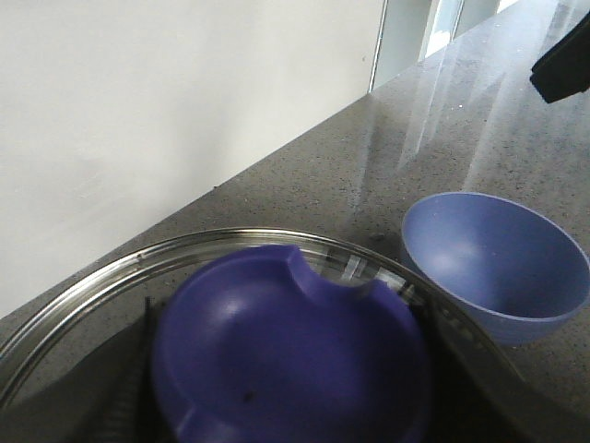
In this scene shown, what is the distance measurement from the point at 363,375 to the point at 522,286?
1.189 ft

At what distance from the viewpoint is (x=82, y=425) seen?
6.1 centimetres

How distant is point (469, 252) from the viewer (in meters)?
0.421

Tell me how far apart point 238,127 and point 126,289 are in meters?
0.343

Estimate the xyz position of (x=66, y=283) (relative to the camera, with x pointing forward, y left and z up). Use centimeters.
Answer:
(38.5, 19.2, -6.8)

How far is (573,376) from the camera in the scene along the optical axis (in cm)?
35.7

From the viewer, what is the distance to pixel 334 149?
0.603 metres

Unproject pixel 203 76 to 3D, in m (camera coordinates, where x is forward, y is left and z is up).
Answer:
(0.422, 0.085, 0.117)

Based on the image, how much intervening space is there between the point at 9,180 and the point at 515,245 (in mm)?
406

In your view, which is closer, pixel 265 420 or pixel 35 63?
pixel 265 420

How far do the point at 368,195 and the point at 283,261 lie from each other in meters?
0.435

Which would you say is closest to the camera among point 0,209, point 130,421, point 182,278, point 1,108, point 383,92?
point 130,421

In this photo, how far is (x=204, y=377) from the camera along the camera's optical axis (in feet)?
0.287

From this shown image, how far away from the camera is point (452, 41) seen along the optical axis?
0.986 meters

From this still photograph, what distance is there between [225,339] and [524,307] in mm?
365

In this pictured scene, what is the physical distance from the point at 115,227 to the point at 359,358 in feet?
1.190

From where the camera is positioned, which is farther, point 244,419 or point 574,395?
point 574,395

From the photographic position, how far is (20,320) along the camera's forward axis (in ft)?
1.164

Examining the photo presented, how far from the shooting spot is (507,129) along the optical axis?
0.684 m

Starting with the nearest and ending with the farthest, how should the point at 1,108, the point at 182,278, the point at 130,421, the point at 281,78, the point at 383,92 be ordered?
1. the point at 130,421
2. the point at 182,278
3. the point at 1,108
4. the point at 281,78
5. the point at 383,92

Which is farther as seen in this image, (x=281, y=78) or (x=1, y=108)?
(x=281, y=78)

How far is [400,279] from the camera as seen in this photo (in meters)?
0.196

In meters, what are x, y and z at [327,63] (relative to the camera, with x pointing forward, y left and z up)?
(0.602, -0.043, 0.185)
